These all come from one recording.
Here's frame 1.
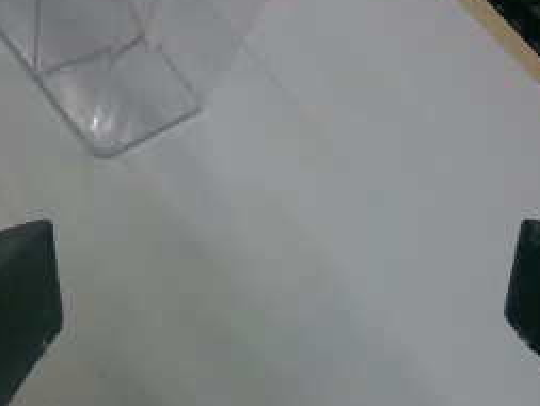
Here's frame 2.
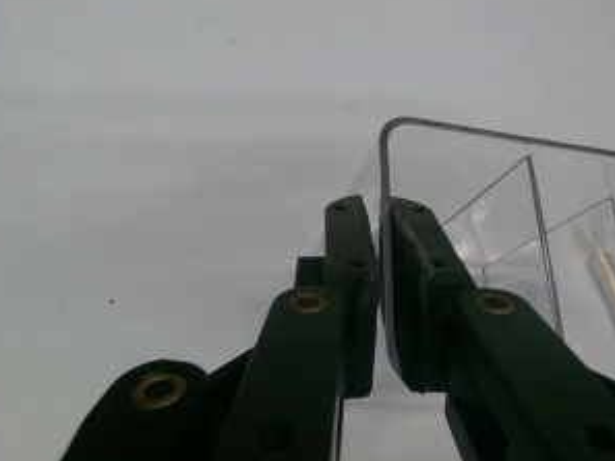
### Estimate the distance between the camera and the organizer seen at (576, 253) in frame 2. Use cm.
23.8 centimetres

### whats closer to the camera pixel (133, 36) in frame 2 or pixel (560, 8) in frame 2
Pixel (133, 36) in frame 2

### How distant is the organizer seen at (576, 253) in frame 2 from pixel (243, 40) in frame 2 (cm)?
21.0 centimetres

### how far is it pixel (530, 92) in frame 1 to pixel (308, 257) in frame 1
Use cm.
25.4 centimetres

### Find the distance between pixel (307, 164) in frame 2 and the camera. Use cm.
21.2 centimetres

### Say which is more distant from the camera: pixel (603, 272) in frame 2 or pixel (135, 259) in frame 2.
Pixel (603, 272) in frame 2

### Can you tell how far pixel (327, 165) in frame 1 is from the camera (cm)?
22.8 centimetres

